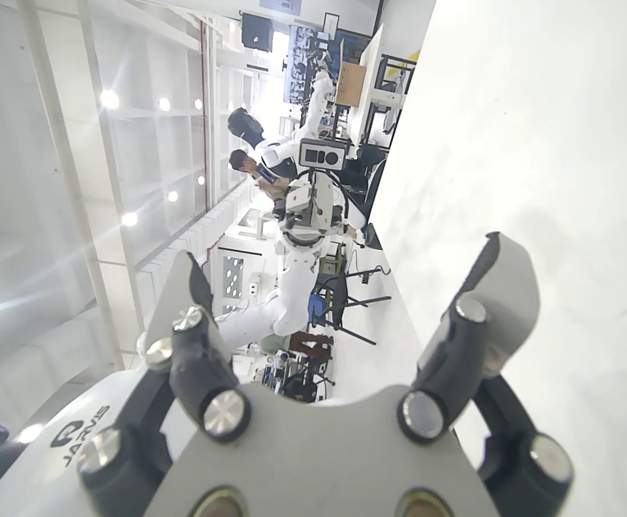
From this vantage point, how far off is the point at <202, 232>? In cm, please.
I'd estimate 485.4 centimeters.
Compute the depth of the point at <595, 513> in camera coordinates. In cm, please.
Looks like 11.8 centimeters.
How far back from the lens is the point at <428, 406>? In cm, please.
About 6.3 centimeters from the camera.
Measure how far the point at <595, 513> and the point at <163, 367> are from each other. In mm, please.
Approximately 206 millimeters.
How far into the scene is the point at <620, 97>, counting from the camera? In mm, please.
119 millimeters.
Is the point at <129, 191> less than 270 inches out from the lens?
Yes.
